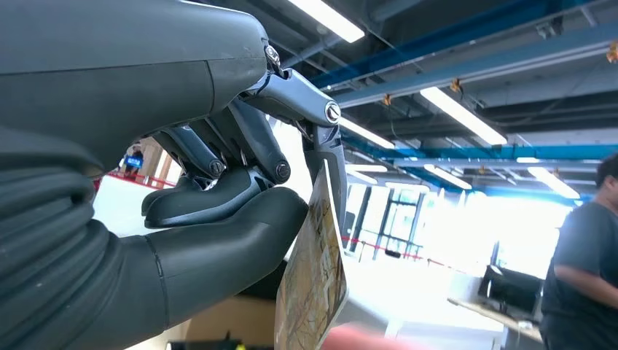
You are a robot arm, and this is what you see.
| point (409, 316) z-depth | 34 centimetres |
